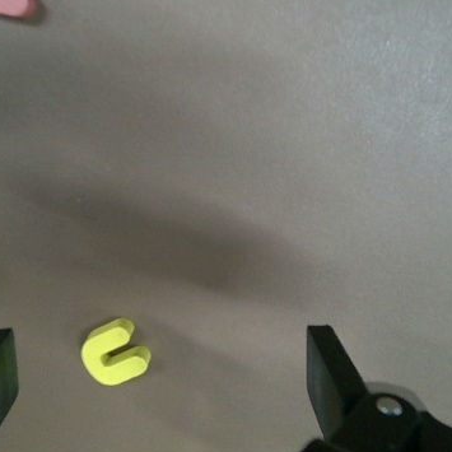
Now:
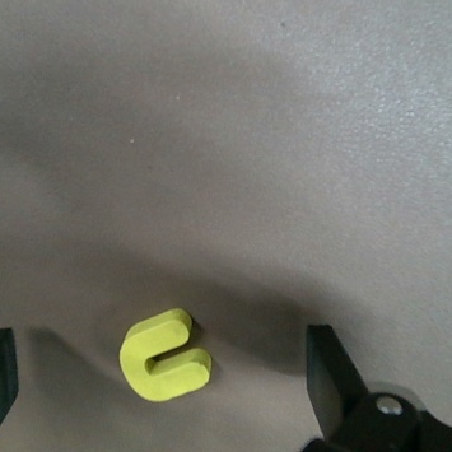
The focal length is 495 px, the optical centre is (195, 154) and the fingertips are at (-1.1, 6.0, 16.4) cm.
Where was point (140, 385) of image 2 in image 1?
[98, 373]
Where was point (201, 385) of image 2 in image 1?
[141, 372]
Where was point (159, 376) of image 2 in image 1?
[112, 366]
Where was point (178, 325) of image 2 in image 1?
[122, 330]
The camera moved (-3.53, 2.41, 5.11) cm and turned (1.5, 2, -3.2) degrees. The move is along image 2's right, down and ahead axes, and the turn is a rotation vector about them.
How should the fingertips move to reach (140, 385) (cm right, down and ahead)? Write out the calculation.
Same point in image 1: (98, 373)
Lens distortion: small
Without the rotation = (98, 373) rotated by (-1.5, -2, 3.2) degrees = (66, 384)
Disparity in x = 66 - 140 = -74 px
Pixels from centre = 66 - 195 = -129 px
Depth = (focal length * move right - pixels from centre * move ahead) / disparity = (495 * (-3.53) - (-129) * 5.11) / (-74) = (-1747.35 - (-659.19)) / (-74) = -1088.16 / (-74) = 14.7 cm
Right of the camera = (x - centre x) * depth / focal length = (140 - 195) * 14.7 / 495 = -1.6 cm
Down from the camera = (y - centre y) * depth / focal length = (385 - 154) * 14.7 / 495 = 6.9 cm
Offset = (right, down, depth) - fingertips = (-1.6, 6.9, 14.7) - (-1.1, 6.0, 16.4) = (-0.5, 0.9, -1.7) cm
Is that point where the fingertips would close? yes
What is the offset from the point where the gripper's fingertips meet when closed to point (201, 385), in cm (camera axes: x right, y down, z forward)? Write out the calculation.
Same point in image 1: (141, 372)
Lens distortion: small
Without the rotation = (141, 372) rotated by (-1.5, -2, 3.2) degrees = (110, 385)
Disparity in x = 110 - 201 = -91 px
Pixels from centre = 110 - 195 = -85 px
Depth = (focal length * move right - pixels from centre * move ahead) / disparity = (495 * (-3.53) - (-85) * 5.11) / (-91) = (-1747.35 - (-434.35)) / (-91) = -1313 / (-91) = 14.4 cm
Right of the camera = (x - centre x) * depth / focal length = (201 - 195) * 14.4 / 495 = 0.2 cm
Down from the camera = (y - centre y) * depth / focal length = (385 - 154) * 14.4 / 495 = 6.7 cm
Offset = (right, down, depth) - fingertips = (0.2, 6.7, 14.4) - (-1.1, 6.0, 16.4) = (1.3, 0.7, -2.0) cm
Is that point where the fingertips would close? yes
